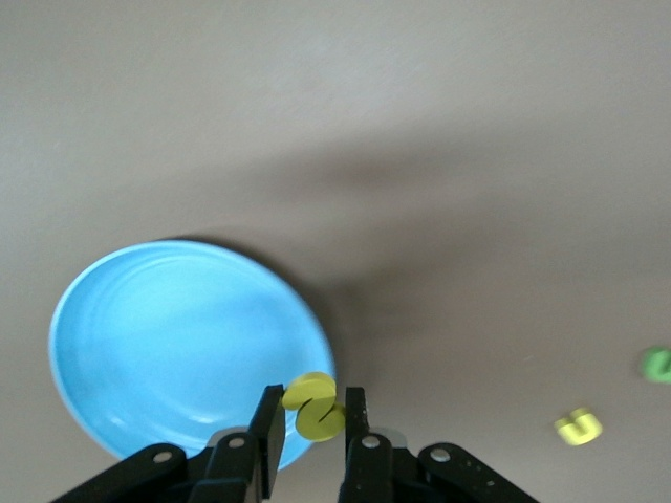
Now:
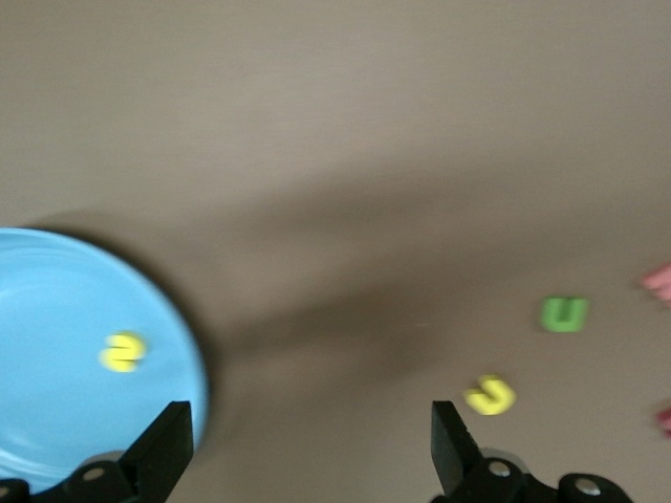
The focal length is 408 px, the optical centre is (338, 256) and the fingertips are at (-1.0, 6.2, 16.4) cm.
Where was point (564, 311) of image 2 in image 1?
[668, 363]
